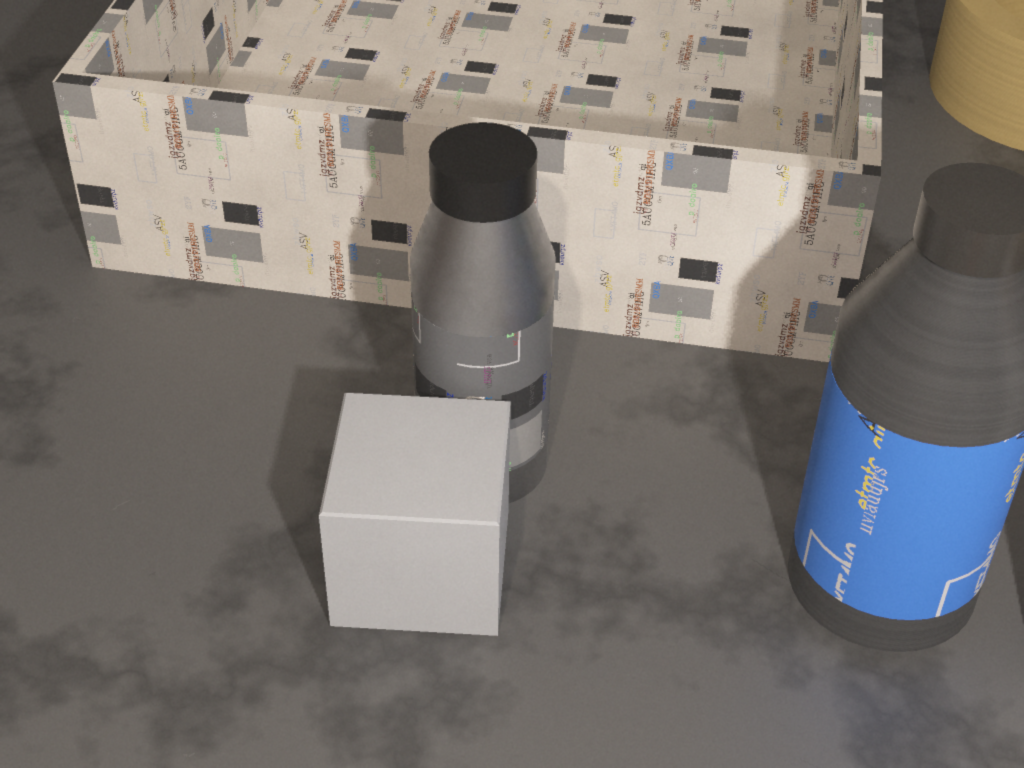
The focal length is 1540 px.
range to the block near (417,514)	16.5 in
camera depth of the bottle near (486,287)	16.9 in
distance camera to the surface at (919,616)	17.3 in
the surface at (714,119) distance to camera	25.6 in
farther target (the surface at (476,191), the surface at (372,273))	the surface at (372,273)
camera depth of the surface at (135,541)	18.8 in
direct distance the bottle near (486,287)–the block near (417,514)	2.6 in
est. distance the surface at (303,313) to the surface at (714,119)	8.1 in
